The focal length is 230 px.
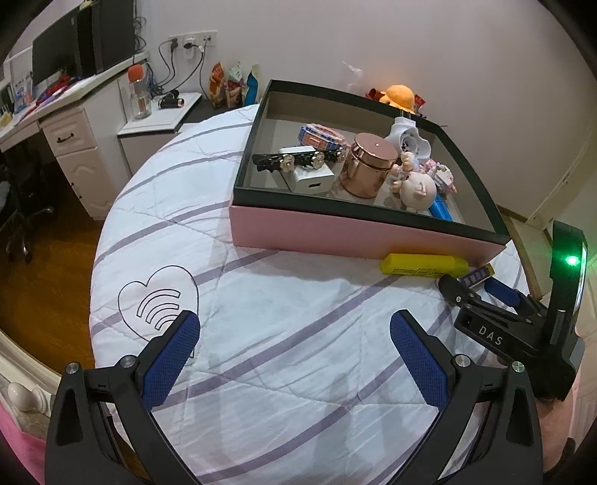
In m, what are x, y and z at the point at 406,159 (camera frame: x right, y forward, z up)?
(0.114, 0.212, 0.087)

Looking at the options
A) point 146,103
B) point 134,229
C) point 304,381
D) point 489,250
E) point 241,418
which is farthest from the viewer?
point 146,103

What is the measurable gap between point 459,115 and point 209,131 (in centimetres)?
149.1

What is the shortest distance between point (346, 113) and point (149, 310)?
34.3cm

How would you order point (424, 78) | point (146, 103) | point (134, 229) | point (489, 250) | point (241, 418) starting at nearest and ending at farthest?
point (241, 418) < point (134, 229) < point (489, 250) < point (146, 103) < point (424, 78)

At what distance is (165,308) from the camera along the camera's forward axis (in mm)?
135

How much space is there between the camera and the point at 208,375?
11.9 cm

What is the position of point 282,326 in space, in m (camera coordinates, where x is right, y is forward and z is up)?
(-0.010, 0.147, -0.056)

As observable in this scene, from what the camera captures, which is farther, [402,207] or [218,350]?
[402,207]

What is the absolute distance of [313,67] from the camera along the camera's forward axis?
2.853 feet

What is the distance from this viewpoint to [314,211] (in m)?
0.148

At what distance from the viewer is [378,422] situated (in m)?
0.116

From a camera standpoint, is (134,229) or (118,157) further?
(118,157)

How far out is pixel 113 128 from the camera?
0.643 metres

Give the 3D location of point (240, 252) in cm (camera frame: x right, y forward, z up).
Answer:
(-4.4, 17.4, -0.8)

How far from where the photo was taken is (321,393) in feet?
0.411

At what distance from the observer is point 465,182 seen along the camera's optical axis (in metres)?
0.251

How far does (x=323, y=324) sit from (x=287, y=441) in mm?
86

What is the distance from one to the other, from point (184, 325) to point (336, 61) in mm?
1200

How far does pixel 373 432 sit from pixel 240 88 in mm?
1152

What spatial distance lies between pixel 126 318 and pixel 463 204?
0.387 meters

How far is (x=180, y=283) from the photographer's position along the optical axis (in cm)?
14.8

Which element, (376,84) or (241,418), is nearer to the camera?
(241,418)
